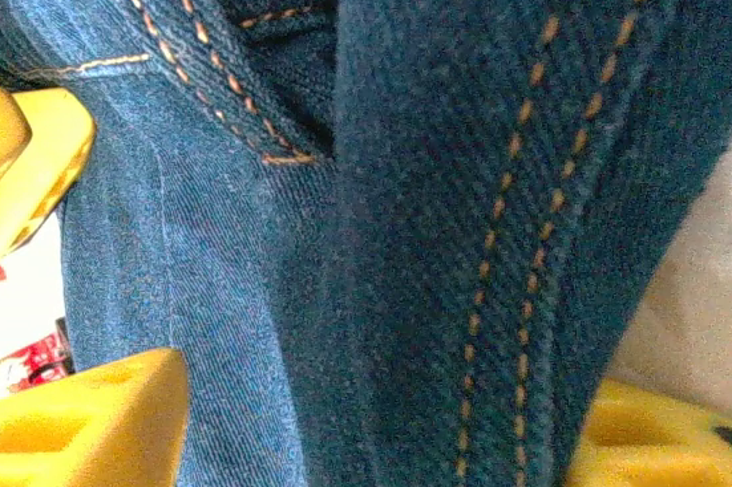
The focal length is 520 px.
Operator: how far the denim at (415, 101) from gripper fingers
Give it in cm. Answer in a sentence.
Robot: The distance from the fingertips to the denim at (415, 101) is 6.2 centimeters.
